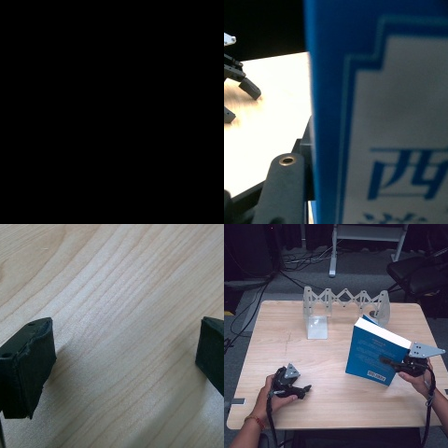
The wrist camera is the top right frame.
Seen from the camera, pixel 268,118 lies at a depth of 33.8 cm.
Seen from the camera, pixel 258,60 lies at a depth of 53.2 cm.
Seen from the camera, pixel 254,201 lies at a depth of 7.1 cm.
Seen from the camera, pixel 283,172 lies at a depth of 7.1 cm.
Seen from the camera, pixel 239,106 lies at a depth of 36.4 cm.
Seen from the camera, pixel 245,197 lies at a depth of 6.9 cm.
